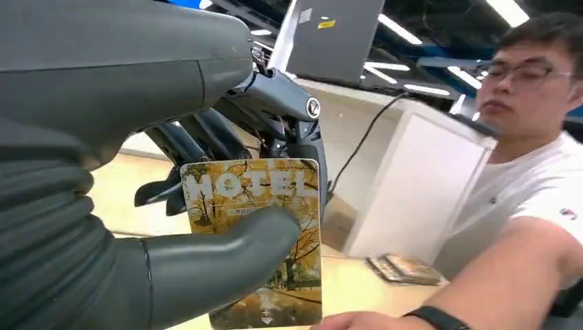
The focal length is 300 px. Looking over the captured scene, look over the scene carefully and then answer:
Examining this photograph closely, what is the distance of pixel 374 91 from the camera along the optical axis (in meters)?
0.504

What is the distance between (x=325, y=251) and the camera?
17.38 inches

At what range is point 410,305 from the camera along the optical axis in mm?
386
